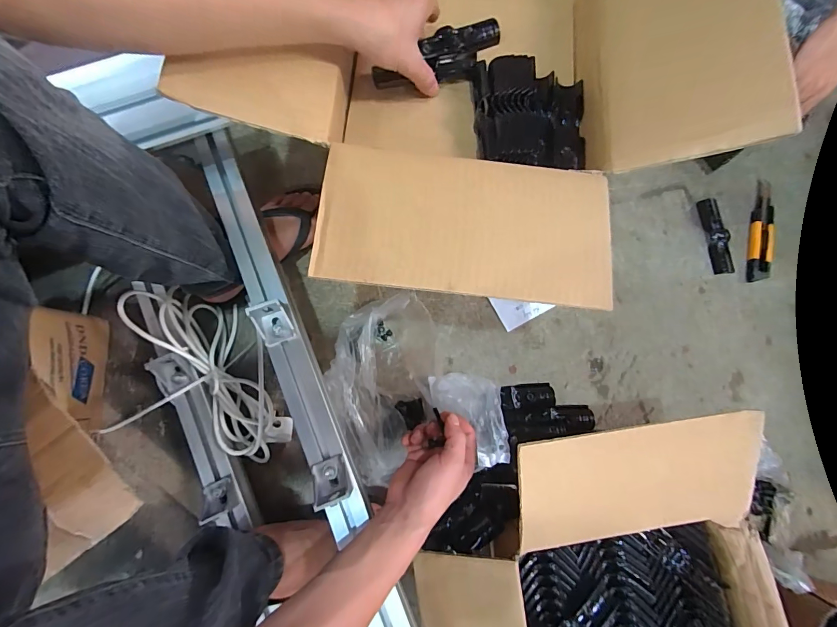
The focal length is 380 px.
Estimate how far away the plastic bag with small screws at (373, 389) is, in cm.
54.5
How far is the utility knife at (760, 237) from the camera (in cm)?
65.1
